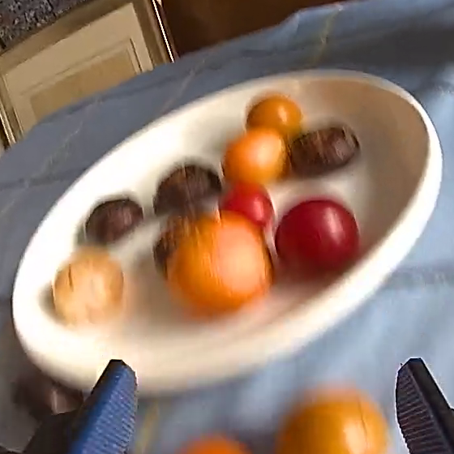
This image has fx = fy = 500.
<question>How wide does the red fruit at pixel [316, 239] measure?
A. 3.6 cm B. 1.7 cm</question>
<answer>A.</answer>
<question>What depth would a depth sensor at the camera report for the white plate?
A. 51.8 cm B. 25.6 cm</question>
<answer>B.</answer>
<question>I want to know how far the white plate at pixel [388, 184] is from the red fruit at pixel [316, 239].
A. 22.6 cm B. 7.0 cm C. 40.8 cm D. 12.6 cm</question>
<answer>B.</answer>
<question>Can you tell how far the red fruit at pixel [316, 239] is from the camera?
A. 32.4 cm B. 50.3 cm C. 78.0 cm D. 20.9 cm</question>
<answer>D.</answer>
